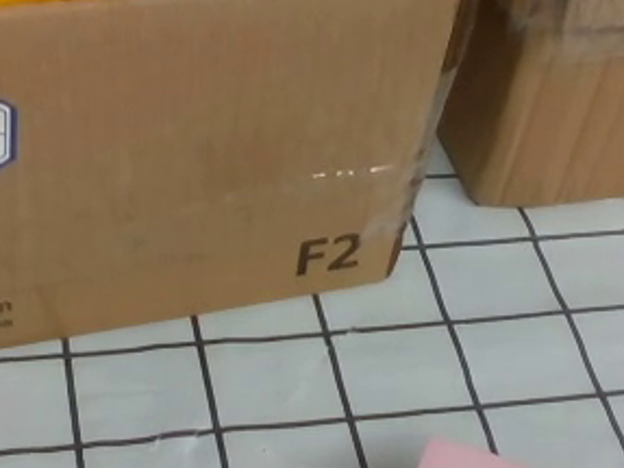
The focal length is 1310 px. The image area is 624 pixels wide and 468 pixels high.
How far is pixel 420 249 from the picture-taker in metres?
0.52

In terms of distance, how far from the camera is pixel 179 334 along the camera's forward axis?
473 millimetres

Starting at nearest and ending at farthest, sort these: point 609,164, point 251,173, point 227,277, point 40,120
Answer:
point 40,120 < point 251,173 < point 227,277 < point 609,164

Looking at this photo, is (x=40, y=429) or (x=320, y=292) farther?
(x=320, y=292)

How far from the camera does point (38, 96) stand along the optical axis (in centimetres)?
37.7

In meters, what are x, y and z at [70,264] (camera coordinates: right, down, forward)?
(-0.080, 0.010, 0.434)

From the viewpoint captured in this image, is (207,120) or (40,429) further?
(40,429)

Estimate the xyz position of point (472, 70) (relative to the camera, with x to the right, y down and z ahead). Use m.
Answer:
(0.061, -0.062, 0.513)

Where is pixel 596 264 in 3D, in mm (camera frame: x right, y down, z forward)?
(113, 12, 525)

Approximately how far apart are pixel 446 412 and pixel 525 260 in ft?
0.29

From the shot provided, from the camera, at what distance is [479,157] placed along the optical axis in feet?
1.72

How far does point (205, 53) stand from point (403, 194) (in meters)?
0.11

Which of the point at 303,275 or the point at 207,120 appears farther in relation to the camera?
the point at 303,275

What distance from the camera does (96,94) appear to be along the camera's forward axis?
0.38m

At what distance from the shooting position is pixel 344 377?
0.47m

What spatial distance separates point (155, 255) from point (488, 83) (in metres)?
0.15

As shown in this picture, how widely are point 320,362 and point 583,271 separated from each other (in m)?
0.12

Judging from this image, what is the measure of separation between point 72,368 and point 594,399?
0.19 meters

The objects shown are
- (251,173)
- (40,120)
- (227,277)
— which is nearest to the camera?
(40,120)

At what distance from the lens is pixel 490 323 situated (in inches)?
19.52

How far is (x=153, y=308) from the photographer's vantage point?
468mm

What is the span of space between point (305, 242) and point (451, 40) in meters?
0.09

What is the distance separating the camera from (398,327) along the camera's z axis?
1.602 feet
